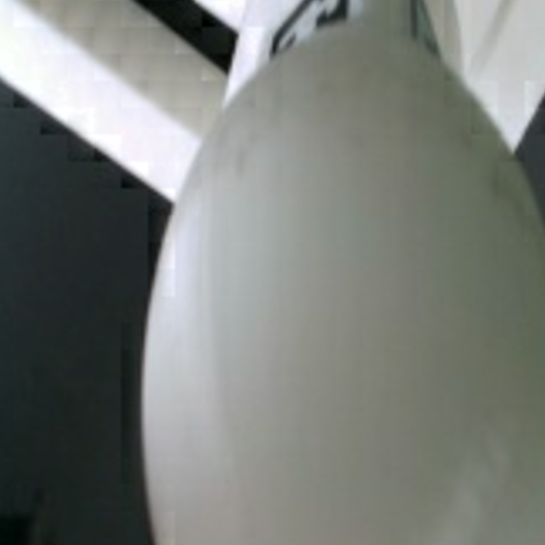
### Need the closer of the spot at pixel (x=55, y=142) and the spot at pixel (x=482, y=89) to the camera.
The closer one is the spot at pixel (x=482, y=89).

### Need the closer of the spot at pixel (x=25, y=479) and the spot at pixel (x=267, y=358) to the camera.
The closer one is the spot at pixel (x=267, y=358).

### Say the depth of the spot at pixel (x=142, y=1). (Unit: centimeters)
It's 20.2 centimeters away.

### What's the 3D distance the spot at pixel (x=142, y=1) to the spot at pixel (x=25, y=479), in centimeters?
roughly 21.0 centimeters

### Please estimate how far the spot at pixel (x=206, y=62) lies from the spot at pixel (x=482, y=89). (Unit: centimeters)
About 10.0 centimeters, straight-line.

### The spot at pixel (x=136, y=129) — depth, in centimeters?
Somewhere near 18.8 centimeters.

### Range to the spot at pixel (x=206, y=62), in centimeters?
Approximately 20.6 centimeters.

